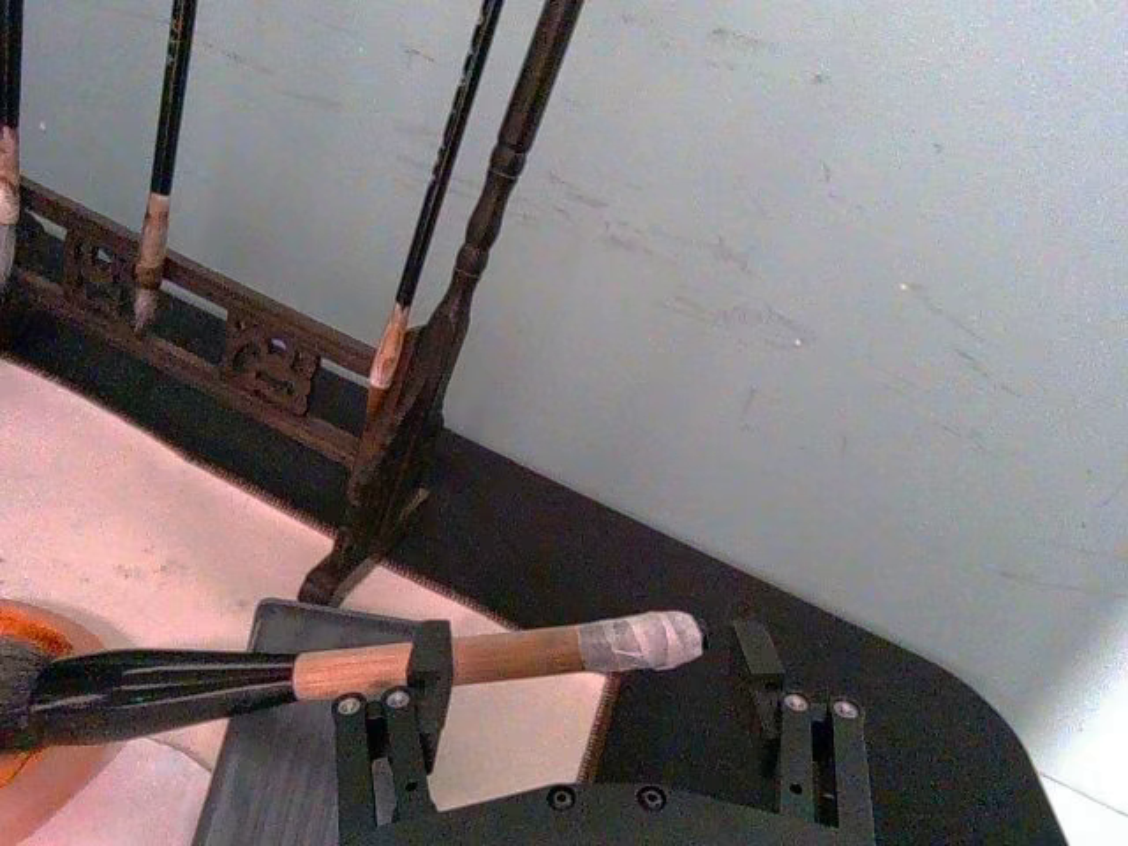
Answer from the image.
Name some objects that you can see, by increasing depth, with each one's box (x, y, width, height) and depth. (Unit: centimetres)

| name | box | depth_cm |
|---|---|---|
| dark gray rectangular tray | [194, 599, 222, 247] | 20.0 |
| orange bowl | [0, 599, 120, 243] | 20.2 |
| hanging thin paintbrush | [367, 0, 137, 423] | 28.9 |
| hanging thin paintbrush | [134, 0, 63, 333] | 30.5 |
| pink felt mat | [0, 358, 612, 456] | 30.9 |
| dark wooden brush rack | [0, 0, 582, 605] | 32.1 |

